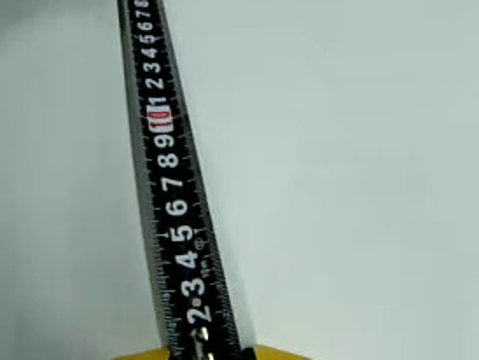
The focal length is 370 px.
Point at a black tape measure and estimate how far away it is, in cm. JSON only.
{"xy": [191, 287], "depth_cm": 11.4}
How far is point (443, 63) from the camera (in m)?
0.17
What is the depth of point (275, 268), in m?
0.13
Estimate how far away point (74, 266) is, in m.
0.13
